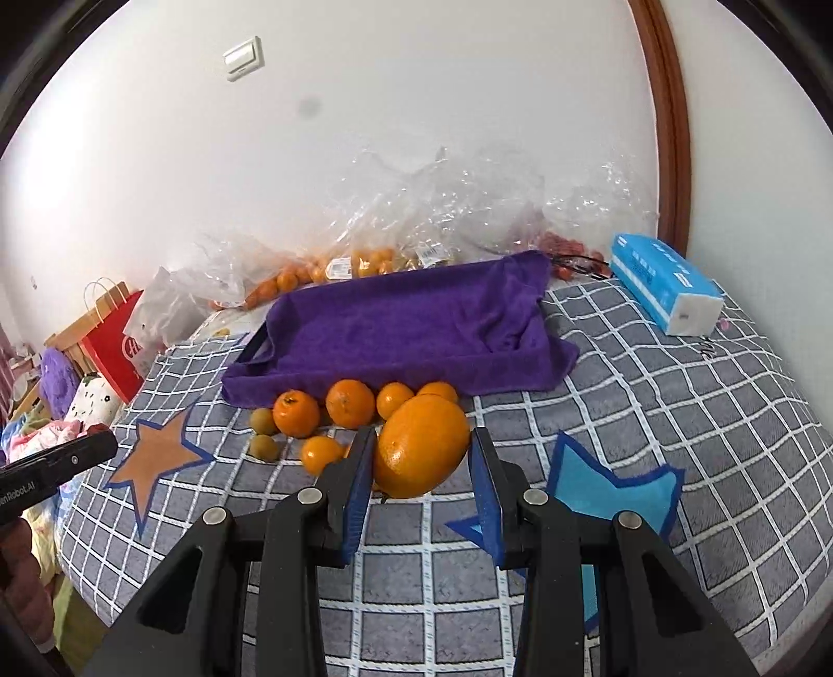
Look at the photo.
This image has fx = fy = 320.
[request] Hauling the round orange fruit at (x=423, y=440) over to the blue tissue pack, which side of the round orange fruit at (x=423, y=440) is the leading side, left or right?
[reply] Right
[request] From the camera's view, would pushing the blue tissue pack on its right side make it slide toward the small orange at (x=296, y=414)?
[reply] Yes
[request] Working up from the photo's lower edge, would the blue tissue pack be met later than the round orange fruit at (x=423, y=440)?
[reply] Yes
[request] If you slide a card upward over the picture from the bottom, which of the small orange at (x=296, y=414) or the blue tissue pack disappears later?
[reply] The blue tissue pack
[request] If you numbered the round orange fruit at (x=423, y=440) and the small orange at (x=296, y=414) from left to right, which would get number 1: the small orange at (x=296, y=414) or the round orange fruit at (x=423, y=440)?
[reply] The small orange
